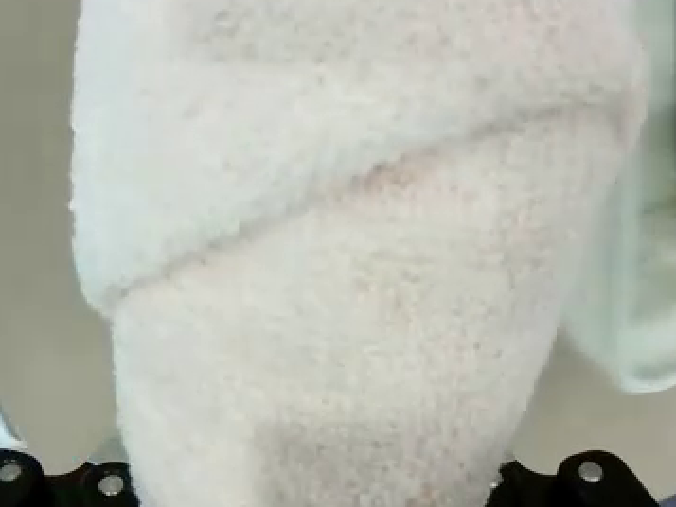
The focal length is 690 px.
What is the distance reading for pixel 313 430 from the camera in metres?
0.083

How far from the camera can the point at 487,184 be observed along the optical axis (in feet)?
0.240

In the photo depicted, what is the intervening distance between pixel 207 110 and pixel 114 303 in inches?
1.17

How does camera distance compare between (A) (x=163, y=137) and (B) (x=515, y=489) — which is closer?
(A) (x=163, y=137)

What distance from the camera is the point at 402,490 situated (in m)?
0.087

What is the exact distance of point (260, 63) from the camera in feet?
0.224

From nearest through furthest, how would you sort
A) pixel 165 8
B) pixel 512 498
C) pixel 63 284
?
pixel 165 8 → pixel 512 498 → pixel 63 284

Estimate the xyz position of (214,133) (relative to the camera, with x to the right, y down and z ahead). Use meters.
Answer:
(-0.013, -0.013, 0.071)

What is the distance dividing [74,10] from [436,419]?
0.924 ft

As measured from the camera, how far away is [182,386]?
8.4 cm

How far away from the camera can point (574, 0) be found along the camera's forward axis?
0.067m

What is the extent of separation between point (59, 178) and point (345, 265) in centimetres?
29.3

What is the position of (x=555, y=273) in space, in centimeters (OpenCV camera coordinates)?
(2.7, 0.3, 8.2)

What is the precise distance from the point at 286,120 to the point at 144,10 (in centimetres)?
2.1

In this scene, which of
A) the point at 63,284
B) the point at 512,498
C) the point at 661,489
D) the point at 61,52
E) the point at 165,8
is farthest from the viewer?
the point at 661,489

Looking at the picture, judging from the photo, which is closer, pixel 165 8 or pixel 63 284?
pixel 165 8

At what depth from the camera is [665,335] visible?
1.041 ft

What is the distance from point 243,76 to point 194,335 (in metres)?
0.032

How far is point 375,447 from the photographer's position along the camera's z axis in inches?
3.30

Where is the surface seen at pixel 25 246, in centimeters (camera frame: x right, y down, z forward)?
(-16.7, -0.3, 34.2)

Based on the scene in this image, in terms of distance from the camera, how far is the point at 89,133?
7.9 cm

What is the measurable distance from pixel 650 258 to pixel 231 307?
332 millimetres
